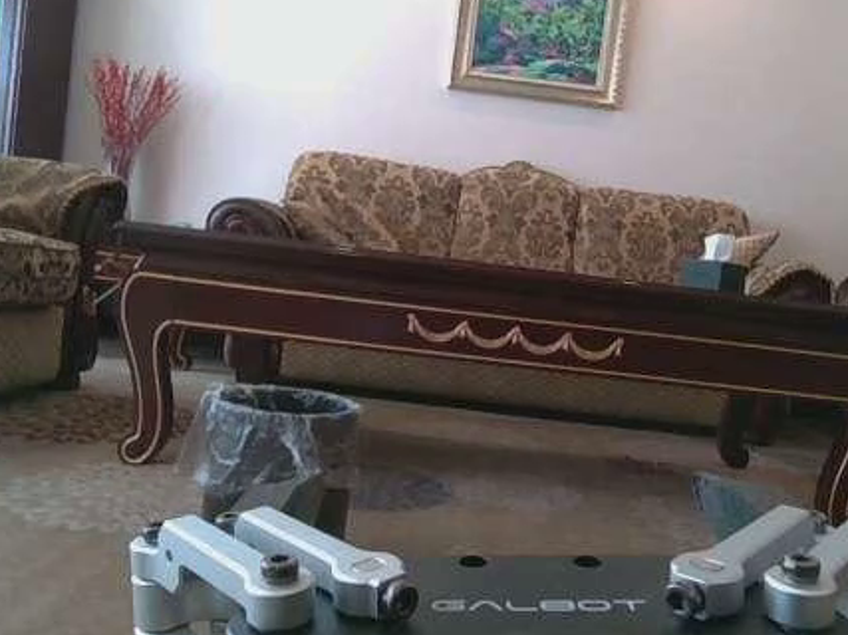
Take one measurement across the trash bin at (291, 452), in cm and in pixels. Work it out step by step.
Physical span ≈ 25.5 cm
Edges: (181, 452), (356, 452)
Apparent span = 356 - 181 = 175 px
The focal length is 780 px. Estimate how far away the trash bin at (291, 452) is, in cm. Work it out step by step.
Depth = focal length · physical span / apparent span = 780 · 25.5 / 175 = 113.7 cm
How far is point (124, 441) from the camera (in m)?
1.643
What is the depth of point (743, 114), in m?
3.684
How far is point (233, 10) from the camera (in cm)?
364.5
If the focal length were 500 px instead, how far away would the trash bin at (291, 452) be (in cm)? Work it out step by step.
Depth = focal length · physical span / apparent span = 500 · 25.5 / 175 = 72.9 cm
